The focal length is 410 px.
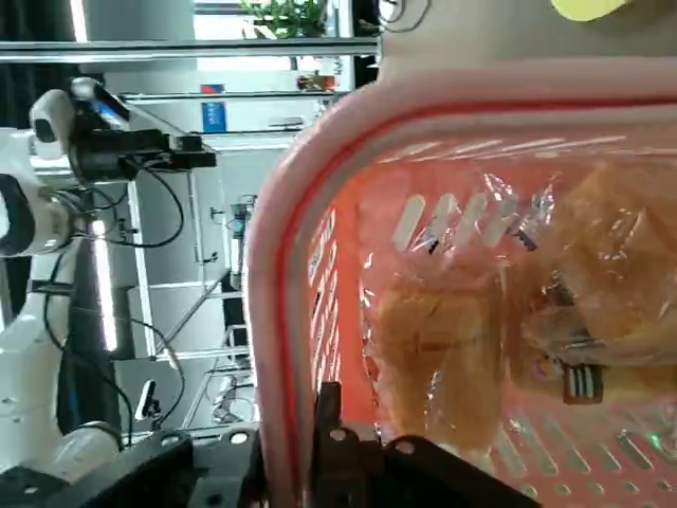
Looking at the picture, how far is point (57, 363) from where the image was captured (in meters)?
0.598

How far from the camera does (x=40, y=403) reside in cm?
56.1

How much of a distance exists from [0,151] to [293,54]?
87.4 cm

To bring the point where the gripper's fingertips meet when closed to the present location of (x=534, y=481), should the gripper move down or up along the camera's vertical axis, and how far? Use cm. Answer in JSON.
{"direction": "down", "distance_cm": 6.1}

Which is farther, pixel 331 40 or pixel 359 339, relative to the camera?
pixel 331 40

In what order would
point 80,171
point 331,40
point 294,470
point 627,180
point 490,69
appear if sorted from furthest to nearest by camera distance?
point 331,40 → point 80,171 → point 627,180 → point 294,470 → point 490,69

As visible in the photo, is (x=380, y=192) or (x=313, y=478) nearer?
(x=313, y=478)

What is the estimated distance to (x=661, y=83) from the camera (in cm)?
8.1

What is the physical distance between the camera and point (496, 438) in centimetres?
23.3

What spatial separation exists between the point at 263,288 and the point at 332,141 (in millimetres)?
35

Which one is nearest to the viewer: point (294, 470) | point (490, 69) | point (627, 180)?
point (490, 69)

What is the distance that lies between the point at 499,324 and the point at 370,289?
77 mm

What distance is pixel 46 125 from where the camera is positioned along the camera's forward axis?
1.616ft

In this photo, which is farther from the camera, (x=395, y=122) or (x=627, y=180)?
(x=627, y=180)

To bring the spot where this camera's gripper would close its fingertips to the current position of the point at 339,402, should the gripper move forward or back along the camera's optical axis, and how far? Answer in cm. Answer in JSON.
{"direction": "back", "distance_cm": 2.1}

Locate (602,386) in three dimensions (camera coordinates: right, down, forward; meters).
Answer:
(0.160, 0.080, 0.248)

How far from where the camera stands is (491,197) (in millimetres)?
238

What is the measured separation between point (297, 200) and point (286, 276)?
0.017 metres

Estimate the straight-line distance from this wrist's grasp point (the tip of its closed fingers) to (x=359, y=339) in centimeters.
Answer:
9.6

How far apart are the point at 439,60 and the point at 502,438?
692 millimetres

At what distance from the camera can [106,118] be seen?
573mm

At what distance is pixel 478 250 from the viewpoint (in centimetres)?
24.1

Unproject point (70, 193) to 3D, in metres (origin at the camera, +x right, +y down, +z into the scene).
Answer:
(-0.391, -0.091, 0.589)

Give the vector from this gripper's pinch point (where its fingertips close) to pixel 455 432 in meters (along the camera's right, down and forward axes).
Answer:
(0.072, 0.043, 0.069)

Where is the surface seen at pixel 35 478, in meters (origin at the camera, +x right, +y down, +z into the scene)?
(-0.381, 0.280, 0.511)

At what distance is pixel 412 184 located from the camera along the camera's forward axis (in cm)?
23.9

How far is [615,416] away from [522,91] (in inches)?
9.66
